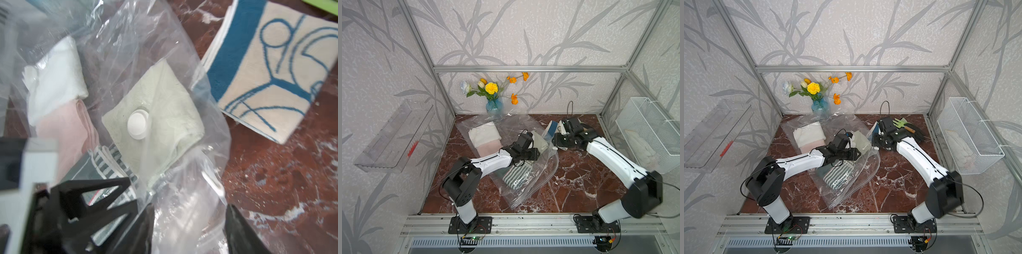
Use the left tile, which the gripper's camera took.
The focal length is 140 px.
After a 240 mm push forward along its pointing axis, is the end effector still shy of the blue-patterned towel seen at (275, 72)?
A) Yes
B) No
B
Estimate how far the blue-patterned towel seen at (275, 72) sits to the left or right of the gripper tips.
A) right by 135 mm
B) left by 135 mm
A
